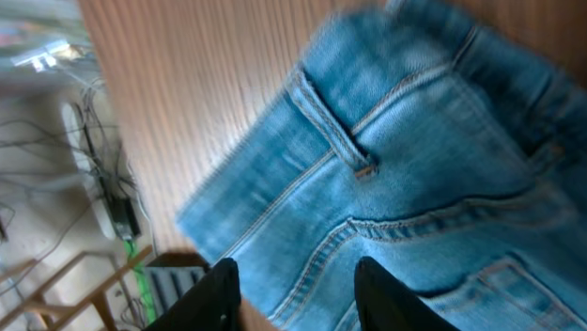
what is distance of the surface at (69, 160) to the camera 147.4 centimeters, roughly.
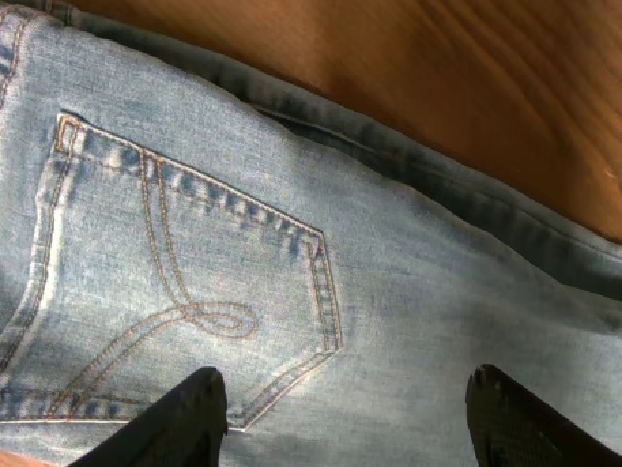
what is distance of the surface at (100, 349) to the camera 21.8 centimeters, roughly.
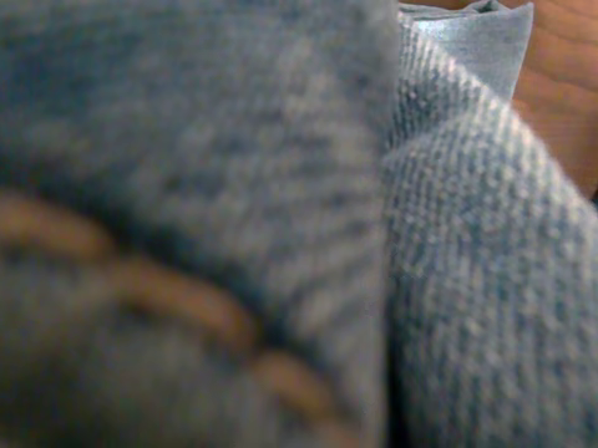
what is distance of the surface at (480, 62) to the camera 25.0 centimeters, roughly.
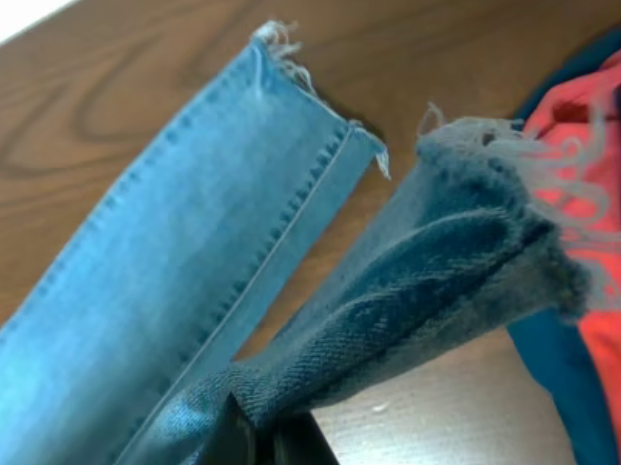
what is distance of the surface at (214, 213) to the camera 35.7 centimeters, roughly.
